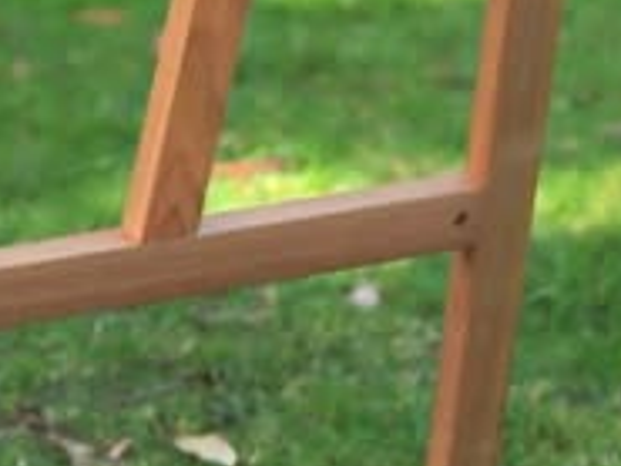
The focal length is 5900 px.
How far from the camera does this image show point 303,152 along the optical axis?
733cm

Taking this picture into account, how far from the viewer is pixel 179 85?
4.64 m

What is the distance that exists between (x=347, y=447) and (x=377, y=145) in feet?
5.26

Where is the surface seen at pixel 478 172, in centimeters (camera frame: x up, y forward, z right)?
(5, 508, 14)

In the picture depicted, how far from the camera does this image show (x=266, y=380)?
20.1ft

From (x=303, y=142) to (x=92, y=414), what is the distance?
4.91 feet

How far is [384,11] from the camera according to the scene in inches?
329

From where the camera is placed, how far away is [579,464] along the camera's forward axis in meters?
5.79

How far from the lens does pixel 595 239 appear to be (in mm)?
6887

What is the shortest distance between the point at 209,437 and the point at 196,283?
1.13m

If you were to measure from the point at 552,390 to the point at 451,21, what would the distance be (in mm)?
2182

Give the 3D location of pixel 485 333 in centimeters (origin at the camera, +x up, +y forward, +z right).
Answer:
(-9, 524, 15)

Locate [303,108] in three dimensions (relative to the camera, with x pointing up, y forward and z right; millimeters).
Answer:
(160, 7627, -9)

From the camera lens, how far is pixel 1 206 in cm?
697

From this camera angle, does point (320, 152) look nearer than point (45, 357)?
No

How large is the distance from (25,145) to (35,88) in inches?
15.6

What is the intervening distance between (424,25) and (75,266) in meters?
3.70

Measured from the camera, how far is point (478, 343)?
5.24 meters

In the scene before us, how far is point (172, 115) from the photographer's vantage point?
4625mm

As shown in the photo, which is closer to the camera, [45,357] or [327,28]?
[45,357]
